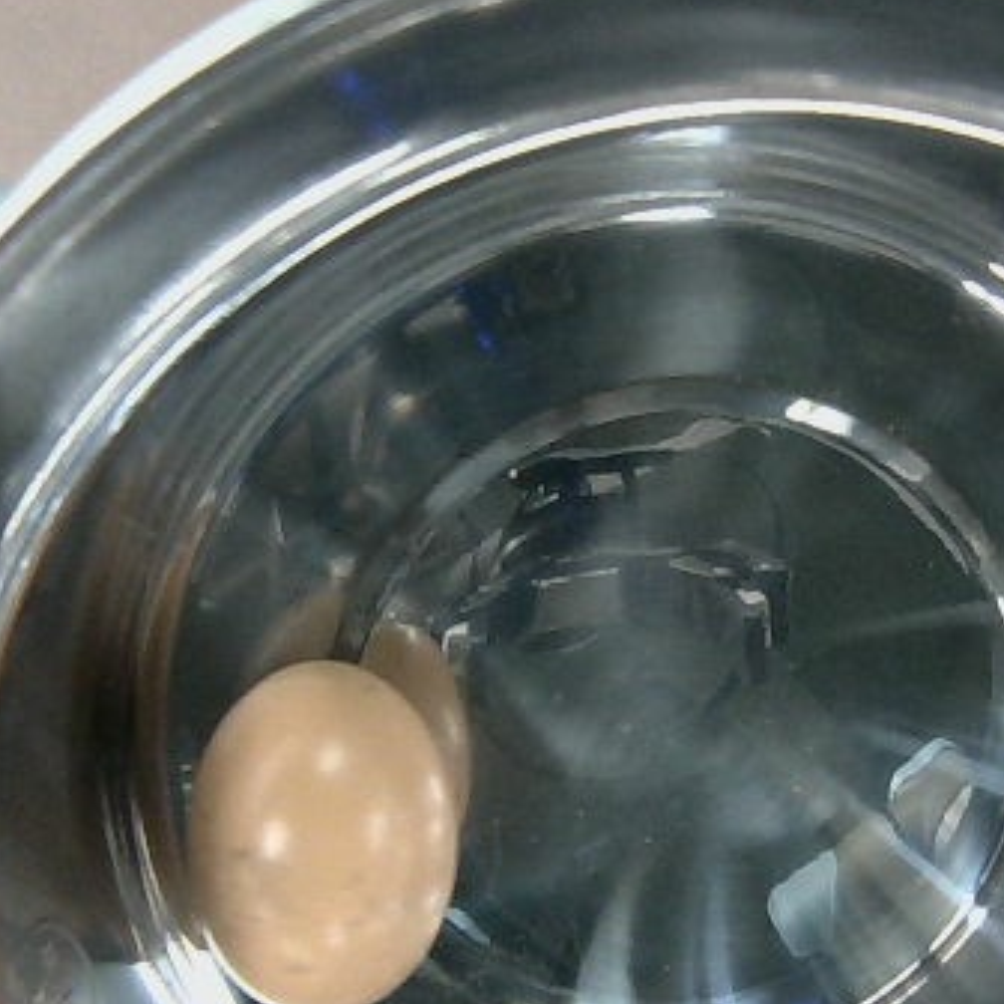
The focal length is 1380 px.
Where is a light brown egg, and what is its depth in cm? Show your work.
Pixel: (324, 841)
Edge pixels: (189, 839), (458, 839)
Size in the image = 458 − 189 = 269 px
Real size ≈ 4.5 cm
Distance from the camera = focal length × real size / size in the image = 1380 × 4.5 / 269 = 23.1 cm
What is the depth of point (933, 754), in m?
0.275
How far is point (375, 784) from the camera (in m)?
0.233
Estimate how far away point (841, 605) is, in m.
0.267
